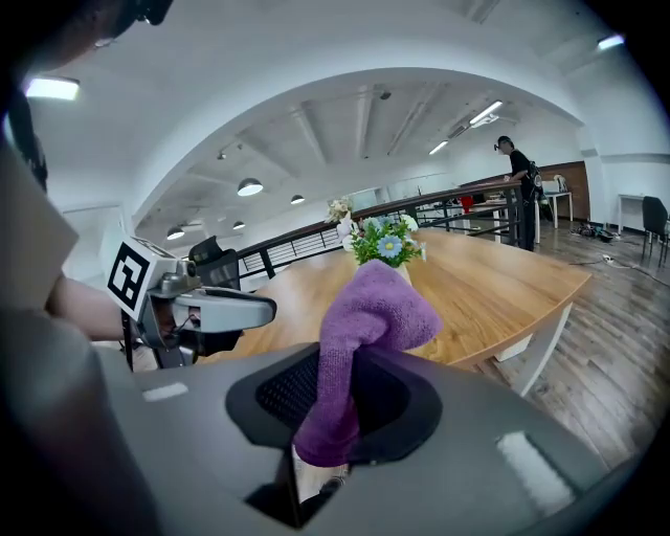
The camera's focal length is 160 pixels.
- am i right that the plant near column 387, row 245 is further from camera than the surface at column 274, row 271
Answer yes or no.
- no
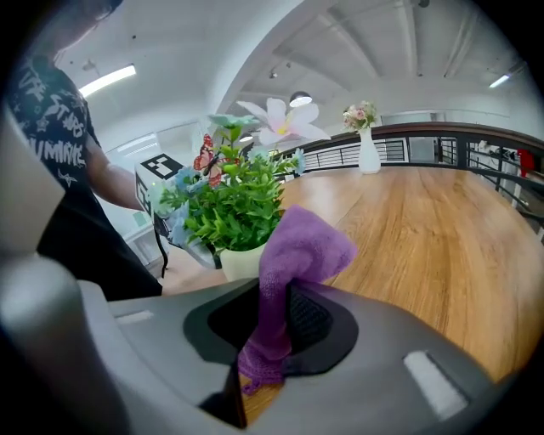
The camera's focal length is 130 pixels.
- am i right that the surface at column 342, row 225 is further from camera than the purple cloth near column 297, row 251
Answer yes or no.
- yes
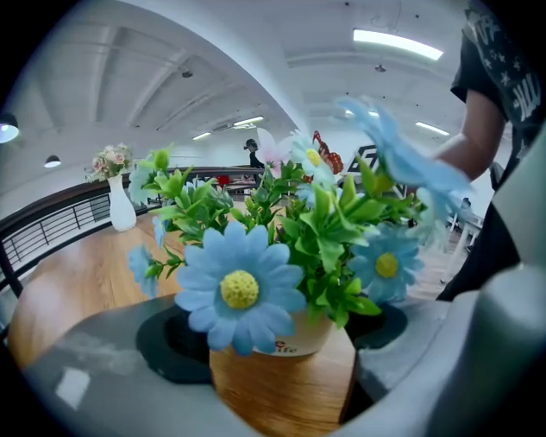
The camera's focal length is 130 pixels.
- am i right that the surface at column 202, row 285 is further from camera than the surface at column 342, row 113
Answer yes or no.
- no
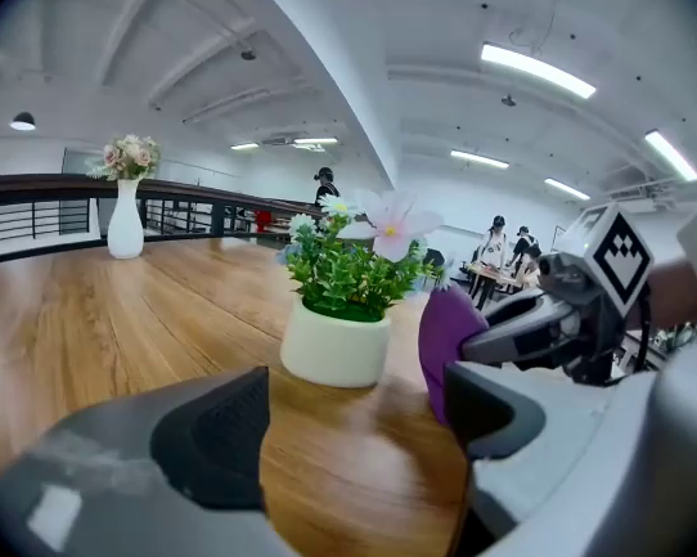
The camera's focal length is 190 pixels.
- am i right that the surface at column 409, row 418 is further from camera than the surface at column 220, row 313
Answer yes or no.
- no
